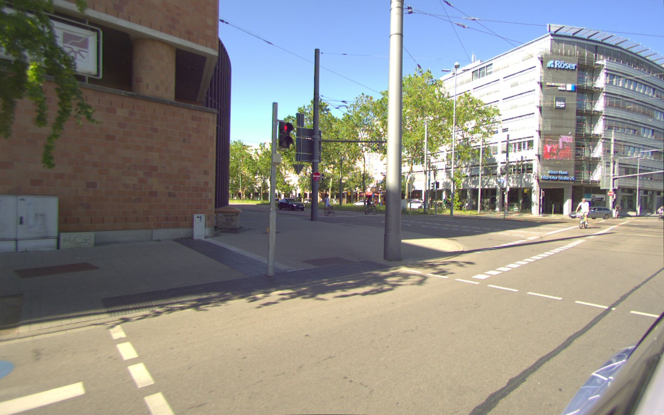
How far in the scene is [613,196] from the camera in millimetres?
52745

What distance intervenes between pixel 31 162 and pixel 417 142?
156ft

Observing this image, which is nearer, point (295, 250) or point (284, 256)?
point (284, 256)

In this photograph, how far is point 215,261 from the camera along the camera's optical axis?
324 inches

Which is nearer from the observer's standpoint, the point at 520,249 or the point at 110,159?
the point at 110,159

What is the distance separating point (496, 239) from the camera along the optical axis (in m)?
14.9

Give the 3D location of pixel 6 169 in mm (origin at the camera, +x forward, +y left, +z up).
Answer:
(8753, 8198, 828)

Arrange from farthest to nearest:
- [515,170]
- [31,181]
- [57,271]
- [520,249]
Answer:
[515,170]
[520,249]
[31,181]
[57,271]

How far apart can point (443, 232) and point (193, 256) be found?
12744 millimetres

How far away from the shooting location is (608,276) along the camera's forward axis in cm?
725

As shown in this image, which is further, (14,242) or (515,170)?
(515,170)

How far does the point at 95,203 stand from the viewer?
10.1 m

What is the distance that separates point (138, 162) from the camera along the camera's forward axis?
1085cm

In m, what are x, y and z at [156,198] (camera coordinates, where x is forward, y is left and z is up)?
(11.20, 5.59, 0.16)

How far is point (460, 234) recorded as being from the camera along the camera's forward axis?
1632 cm

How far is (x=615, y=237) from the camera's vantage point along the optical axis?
15.3 metres

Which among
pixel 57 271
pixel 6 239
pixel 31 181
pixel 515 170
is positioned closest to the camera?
pixel 57 271

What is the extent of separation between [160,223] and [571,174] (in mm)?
53924

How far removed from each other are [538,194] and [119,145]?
52783mm

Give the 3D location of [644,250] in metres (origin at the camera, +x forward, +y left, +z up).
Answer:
(11.33, -10.45, -1.51)

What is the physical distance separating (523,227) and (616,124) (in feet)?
147

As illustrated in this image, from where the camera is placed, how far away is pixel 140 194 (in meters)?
10.9

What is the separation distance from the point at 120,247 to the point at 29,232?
6.84 ft
